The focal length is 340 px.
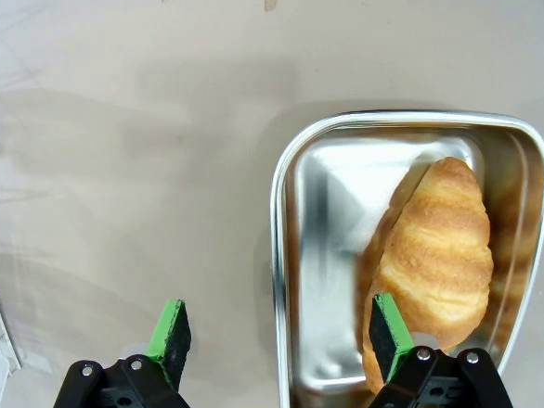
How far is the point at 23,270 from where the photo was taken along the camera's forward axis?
0.185 m

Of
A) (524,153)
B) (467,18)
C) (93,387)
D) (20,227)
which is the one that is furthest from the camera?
(20,227)

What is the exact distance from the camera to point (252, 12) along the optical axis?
0.143m

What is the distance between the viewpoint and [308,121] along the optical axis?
0.158 meters

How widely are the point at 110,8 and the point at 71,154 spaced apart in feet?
0.272

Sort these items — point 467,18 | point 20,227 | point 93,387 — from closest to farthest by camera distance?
point 93,387 < point 467,18 < point 20,227

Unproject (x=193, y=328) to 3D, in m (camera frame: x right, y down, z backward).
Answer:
(-0.048, 0.076, -0.191)

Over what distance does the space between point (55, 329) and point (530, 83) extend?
1.162 ft

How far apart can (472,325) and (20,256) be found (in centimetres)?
27.4

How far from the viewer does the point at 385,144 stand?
15.9 centimetres

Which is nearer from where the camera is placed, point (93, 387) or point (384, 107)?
point (93, 387)

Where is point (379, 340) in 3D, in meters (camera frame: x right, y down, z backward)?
(0.042, 0.053, -0.118)

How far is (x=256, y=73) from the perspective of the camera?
0.152m

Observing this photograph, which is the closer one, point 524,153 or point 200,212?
point 524,153

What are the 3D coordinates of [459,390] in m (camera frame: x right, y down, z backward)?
(0.058, 0.057, -0.081)

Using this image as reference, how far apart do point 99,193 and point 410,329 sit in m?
0.173

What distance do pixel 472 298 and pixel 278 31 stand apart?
0.155m

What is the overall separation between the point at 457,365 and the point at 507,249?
0.265ft

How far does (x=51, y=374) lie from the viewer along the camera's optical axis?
21.1cm

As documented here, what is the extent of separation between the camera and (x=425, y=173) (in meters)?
0.151

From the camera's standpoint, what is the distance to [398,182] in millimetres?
164

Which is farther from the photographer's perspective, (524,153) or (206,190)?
(206,190)

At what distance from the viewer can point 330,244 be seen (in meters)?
0.174
